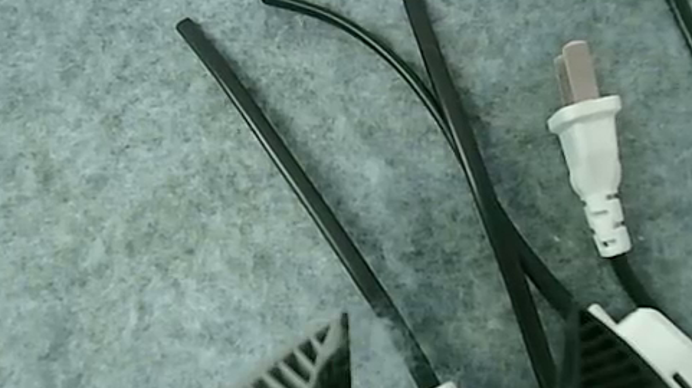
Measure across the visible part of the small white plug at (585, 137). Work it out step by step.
Real span ~ 5.2 cm
Endpoints: (579, 41), (593, 235)
Apparent span = sqrt((593 - 579)**2 + (235 - 41)**2) = 195 px
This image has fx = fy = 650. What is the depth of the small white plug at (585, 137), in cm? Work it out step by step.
Depth = focal length * real span / apparent span = 650 * 5.2 / 195 = 17.3 cm
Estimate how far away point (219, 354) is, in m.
0.18
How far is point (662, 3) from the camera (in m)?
0.18
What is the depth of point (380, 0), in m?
0.19
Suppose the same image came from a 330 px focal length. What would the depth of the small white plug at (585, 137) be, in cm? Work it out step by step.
Depth = focal length * real span / apparent span = 330 * 5.2 / 195 = 8.8 cm
